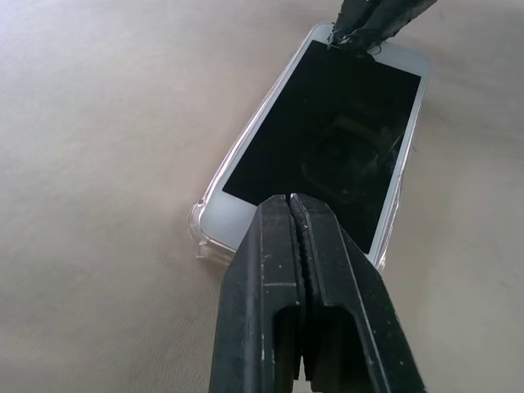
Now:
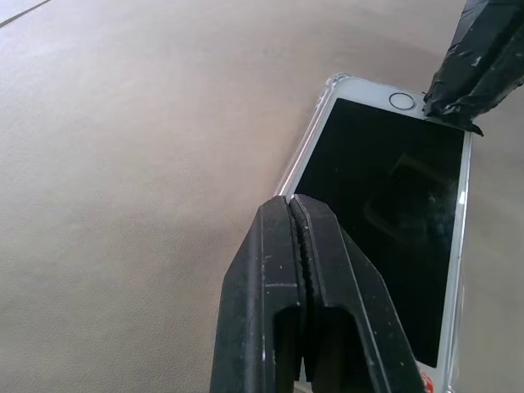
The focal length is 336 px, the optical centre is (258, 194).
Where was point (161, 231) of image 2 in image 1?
[155, 168]
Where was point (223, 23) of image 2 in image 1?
[220, 2]
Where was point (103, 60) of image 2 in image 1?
[112, 30]
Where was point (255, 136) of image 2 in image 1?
[241, 97]
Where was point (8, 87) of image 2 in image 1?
[28, 50]
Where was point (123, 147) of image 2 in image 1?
[126, 102]
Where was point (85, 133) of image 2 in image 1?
[94, 89]
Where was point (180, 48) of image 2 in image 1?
[180, 22]
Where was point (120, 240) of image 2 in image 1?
[121, 174]
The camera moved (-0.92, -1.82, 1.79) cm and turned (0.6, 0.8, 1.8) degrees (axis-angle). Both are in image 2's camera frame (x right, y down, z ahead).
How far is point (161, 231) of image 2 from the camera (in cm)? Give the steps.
In image 1: (155, 168)
Lens distortion: small
Corrected for the turn = (155, 168) rotated by (-0.6, -0.8, -1.8) degrees = (149, 175)
Parallax in y = 175 - 231 = -56 px
Pixels from centre = 175 - 194 = -19 px
Depth = (focal length × move down - pixels from centre × move ahead) / parallax = (336 × (-1.82) - (-19) × 1.79) / (-56) = (-611.52 - (-34.01)) / (-56) = -577.51 / (-56) = 10.3 cm
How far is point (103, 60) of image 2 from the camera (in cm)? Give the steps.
In image 1: (112, 30)
Lens distortion: small
Corrected for the turn = (112, 30) rotated by (-0.6, -0.8, -1.8) degrees = (102, 38)
Parallax in y = 38 - 60 = -22 px
Pixels from centre = 38 - 194 = -156 px
Depth = (focal length × move down - pixels from centre × move ahead) / parallax = (336 × (-1.82) - (-156) × 1.79) / (-22) = (-611.52 - (-279.24)) / (-22) = -332.28 / (-22) = 15.1 cm
